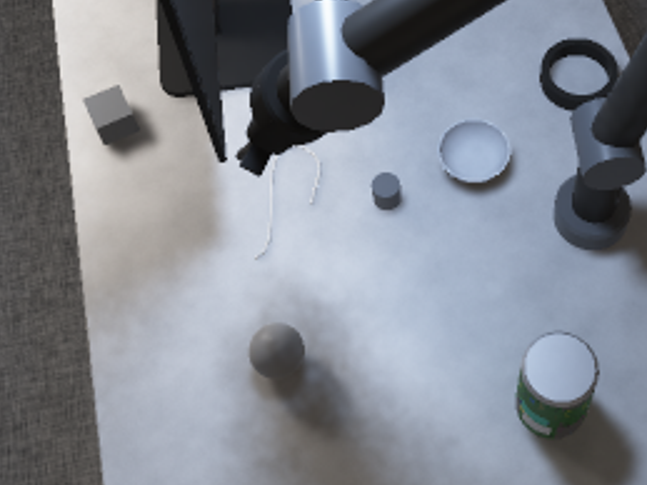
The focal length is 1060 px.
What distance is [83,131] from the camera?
4.286 ft

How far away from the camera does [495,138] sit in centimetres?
122.5

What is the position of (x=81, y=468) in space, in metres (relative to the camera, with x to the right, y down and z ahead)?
(-0.399, 0.373, 1.914)

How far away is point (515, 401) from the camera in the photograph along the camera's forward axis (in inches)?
42.91

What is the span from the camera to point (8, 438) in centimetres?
195.2

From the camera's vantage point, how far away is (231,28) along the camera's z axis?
52.83 inches

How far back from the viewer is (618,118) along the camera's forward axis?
3.171 ft

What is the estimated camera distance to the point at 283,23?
1.338 meters

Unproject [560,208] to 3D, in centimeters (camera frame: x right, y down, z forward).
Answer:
(26.2, -3.6, 115.3)

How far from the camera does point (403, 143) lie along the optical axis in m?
1.252

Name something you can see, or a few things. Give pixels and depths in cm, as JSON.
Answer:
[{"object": "ball", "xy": [276, 351], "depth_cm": 109.7}, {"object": "can", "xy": [555, 383], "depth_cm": 99.1}, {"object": "bowl", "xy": [473, 151], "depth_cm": 123.3}]
